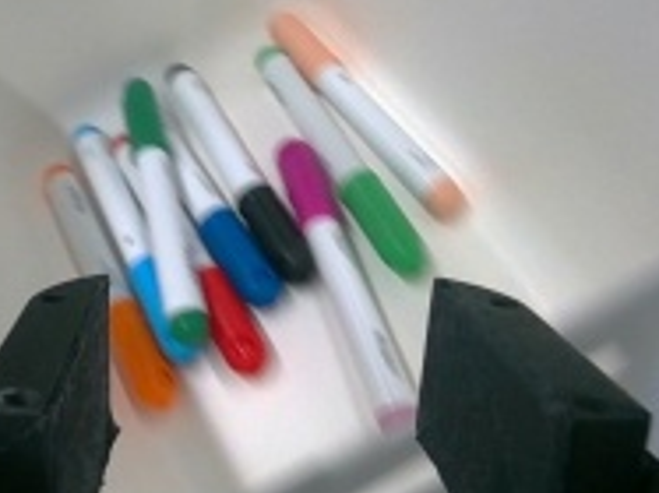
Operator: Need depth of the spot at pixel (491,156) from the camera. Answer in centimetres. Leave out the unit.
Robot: 30.2
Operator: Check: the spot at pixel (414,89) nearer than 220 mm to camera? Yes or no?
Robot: No
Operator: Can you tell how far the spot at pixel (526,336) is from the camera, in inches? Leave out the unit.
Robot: 3.4
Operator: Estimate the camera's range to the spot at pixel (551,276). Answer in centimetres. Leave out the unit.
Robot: 28.8
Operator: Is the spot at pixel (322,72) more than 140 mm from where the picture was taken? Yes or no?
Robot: Yes
